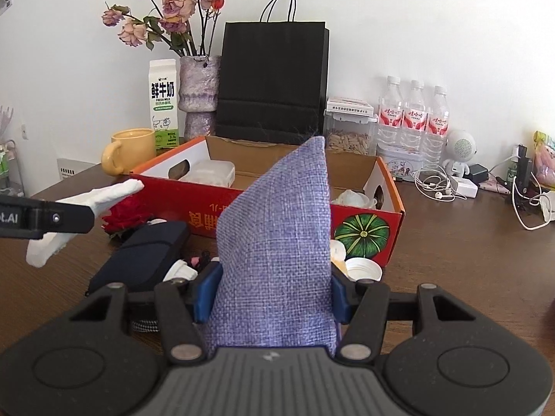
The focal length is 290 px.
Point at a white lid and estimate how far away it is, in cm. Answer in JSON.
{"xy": [363, 268], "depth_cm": 27.7}
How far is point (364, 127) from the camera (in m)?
0.594
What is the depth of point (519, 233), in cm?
38.6
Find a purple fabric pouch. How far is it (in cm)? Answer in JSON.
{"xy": [278, 241], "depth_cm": 11.7}
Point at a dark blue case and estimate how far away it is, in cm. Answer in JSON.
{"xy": [141, 259], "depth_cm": 22.0}
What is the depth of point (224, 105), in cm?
67.2
